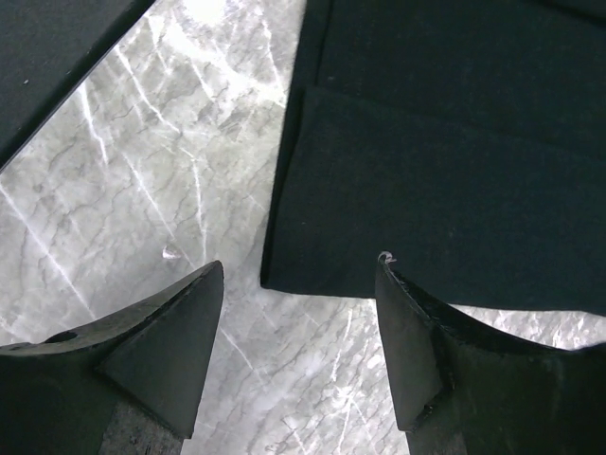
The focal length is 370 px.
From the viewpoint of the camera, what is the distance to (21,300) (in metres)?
0.17

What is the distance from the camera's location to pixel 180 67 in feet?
0.52

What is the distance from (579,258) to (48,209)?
0.973 feet

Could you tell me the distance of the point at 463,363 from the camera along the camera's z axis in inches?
2.48

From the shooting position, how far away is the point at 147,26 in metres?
0.15

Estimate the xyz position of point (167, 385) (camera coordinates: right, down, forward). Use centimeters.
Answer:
(-3.7, 4.1, 9.5)

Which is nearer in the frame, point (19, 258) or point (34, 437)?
point (34, 437)

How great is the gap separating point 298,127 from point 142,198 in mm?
78

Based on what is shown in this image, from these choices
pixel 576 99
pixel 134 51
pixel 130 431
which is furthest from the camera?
pixel 576 99

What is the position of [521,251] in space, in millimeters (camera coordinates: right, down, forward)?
(127, 16, 223)

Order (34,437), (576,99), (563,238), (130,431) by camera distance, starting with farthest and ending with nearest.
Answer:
(563,238), (576,99), (130,431), (34,437)

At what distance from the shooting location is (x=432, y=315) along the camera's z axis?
9.2cm

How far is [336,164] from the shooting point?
0.18m

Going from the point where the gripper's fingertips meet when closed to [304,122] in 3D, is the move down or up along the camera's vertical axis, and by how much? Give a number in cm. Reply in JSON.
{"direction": "up", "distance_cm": 6.5}

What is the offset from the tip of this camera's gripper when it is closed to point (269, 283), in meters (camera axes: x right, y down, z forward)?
(-0.016, 0.011, 0.042)

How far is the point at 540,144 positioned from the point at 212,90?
177mm

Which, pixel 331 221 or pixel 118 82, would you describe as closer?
pixel 118 82

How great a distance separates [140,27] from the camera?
15.0 cm

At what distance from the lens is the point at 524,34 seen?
7.41 inches

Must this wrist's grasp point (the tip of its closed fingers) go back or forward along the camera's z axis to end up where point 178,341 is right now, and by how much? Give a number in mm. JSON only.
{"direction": "back", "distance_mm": 47}

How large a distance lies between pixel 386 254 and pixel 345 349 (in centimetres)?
6.2

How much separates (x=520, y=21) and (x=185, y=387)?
22.1 cm

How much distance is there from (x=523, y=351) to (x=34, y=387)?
2.98 inches

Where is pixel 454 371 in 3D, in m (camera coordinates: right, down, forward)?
(0.026, 0.026, 0.067)

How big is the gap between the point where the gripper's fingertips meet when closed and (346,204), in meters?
0.05

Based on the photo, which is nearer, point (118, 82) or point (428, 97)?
point (118, 82)

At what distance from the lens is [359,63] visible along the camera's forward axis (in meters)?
0.17
